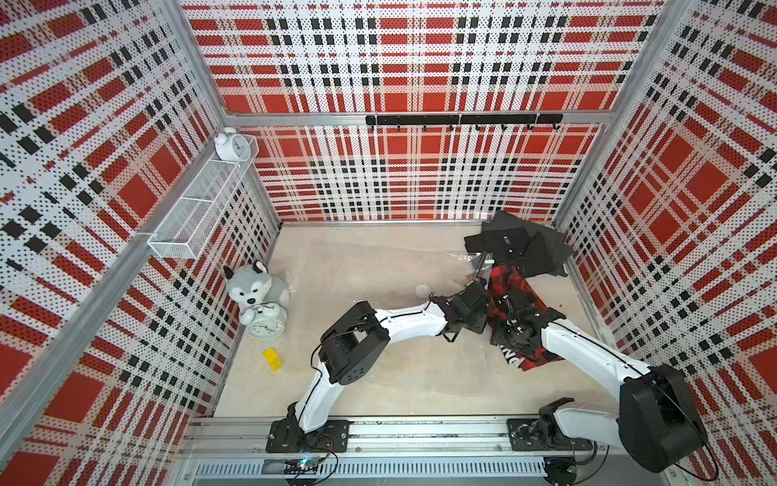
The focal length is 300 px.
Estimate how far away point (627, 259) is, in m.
0.89
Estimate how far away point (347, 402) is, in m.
0.81
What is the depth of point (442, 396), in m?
0.81
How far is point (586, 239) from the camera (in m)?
1.10
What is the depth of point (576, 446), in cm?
73.0
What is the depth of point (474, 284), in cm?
70.9
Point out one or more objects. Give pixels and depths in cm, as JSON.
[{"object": "aluminium mounting rail", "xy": [446, 434], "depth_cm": 76.1}]
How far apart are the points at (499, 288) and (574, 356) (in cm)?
47.2
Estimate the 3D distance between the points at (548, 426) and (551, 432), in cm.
1.7
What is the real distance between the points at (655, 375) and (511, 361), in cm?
43.2
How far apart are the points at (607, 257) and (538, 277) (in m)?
0.22
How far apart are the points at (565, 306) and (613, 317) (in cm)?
14.1
